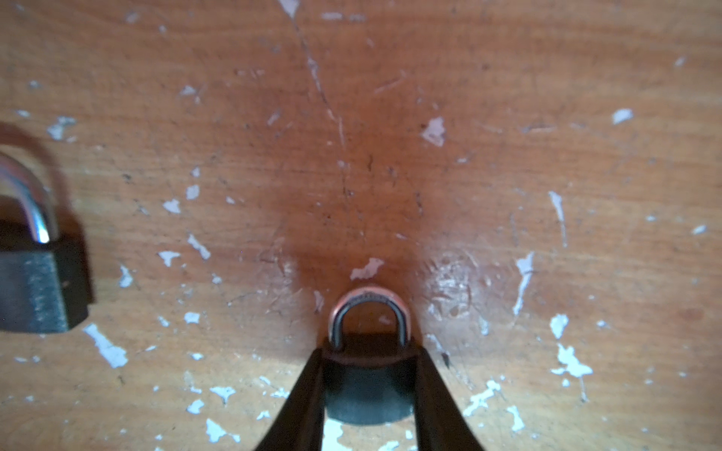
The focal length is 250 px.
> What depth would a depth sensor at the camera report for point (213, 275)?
8.5 cm.
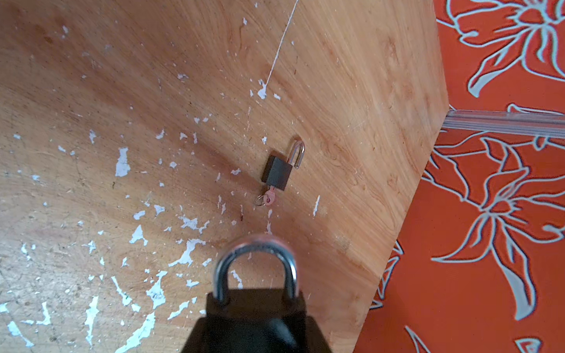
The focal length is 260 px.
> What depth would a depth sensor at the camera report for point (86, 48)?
14.6 cm.
